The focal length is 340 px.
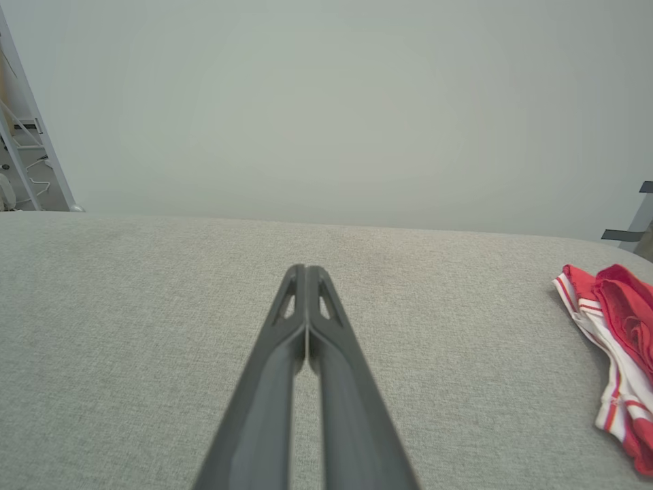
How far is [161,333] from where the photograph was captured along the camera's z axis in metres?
0.260

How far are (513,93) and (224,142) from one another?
44.9 centimetres

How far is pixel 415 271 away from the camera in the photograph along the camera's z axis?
348mm

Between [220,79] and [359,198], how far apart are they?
0.981ft

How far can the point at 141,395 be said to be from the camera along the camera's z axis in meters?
0.216

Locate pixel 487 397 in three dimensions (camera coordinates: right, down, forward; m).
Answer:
(0.106, 0.101, 0.231)

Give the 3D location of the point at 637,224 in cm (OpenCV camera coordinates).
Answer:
(52.1, -3.5, 59.5)

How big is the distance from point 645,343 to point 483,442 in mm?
141

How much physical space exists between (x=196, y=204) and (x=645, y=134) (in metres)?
0.736

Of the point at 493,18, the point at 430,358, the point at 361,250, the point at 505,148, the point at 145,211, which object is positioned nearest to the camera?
the point at 430,358

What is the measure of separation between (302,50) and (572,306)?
0.456 metres

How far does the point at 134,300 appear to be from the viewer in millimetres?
291

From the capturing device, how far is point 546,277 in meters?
0.356

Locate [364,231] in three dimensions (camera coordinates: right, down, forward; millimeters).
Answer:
(48, -18, 434)

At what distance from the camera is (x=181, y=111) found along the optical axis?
21.35 inches

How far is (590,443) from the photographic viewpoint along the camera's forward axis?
0.209m

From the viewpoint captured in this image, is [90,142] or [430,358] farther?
[90,142]

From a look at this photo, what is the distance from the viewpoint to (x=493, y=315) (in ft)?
0.979

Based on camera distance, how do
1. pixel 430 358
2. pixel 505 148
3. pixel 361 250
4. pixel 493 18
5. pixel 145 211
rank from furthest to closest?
pixel 145 211
pixel 505 148
pixel 493 18
pixel 361 250
pixel 430 358

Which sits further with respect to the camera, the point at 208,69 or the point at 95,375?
the point at 208,69

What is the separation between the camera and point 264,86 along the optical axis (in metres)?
0.514

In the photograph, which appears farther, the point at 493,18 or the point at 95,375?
the point at 493,18

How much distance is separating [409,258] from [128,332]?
279 millimetres
